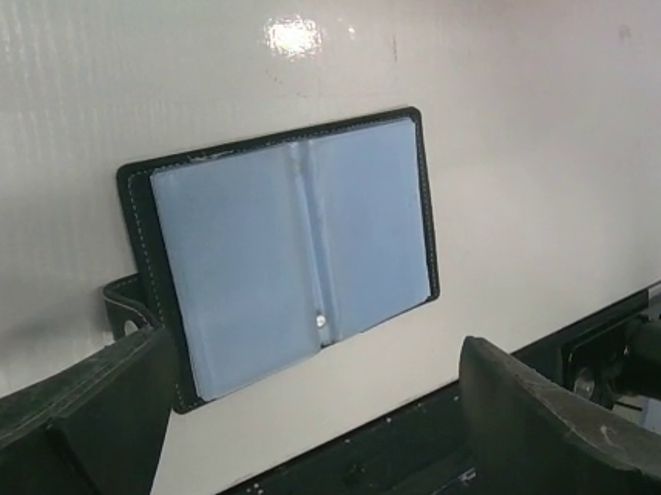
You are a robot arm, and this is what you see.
Operator: Seen from the camera, which is farther off, point x=511, y=296 or point x=204, y=77?
Robot: point x=511, y=296
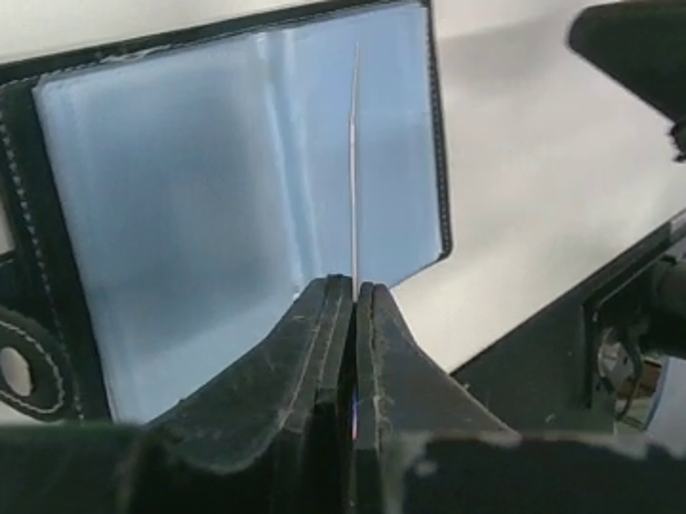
Operator: Seen from the camera, which is farther off, point x=446, y=214 or point x=20, y=364?
Robot: point x=446, y=214
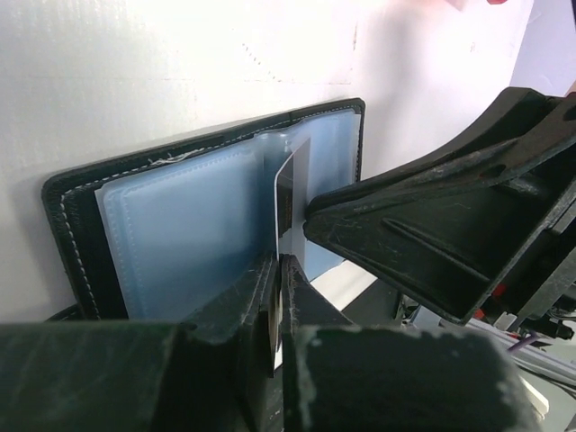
Operator: Seen from the camera, which is farther off, point x=299, y=167 or point x=17, y=229?
Robot: point x=299, y=167
